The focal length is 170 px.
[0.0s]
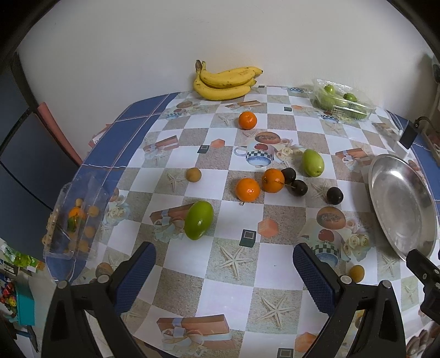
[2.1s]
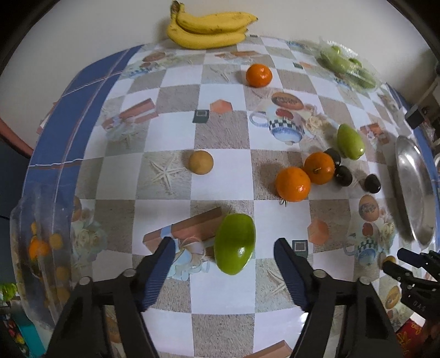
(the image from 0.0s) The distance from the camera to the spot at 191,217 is 22.5 cm.
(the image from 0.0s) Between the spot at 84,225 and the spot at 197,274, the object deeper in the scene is the spot at 84,225.
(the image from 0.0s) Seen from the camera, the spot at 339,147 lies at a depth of 28.9 cm.
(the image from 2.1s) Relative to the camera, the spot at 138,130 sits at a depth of 20.1 cm.
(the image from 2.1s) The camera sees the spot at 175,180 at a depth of 18.3 cm.
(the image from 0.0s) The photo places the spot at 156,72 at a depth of 48.0 cm.
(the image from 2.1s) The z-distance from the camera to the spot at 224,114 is 20.8 cm.
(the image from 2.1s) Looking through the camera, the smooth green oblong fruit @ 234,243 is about 13.4 cm away.
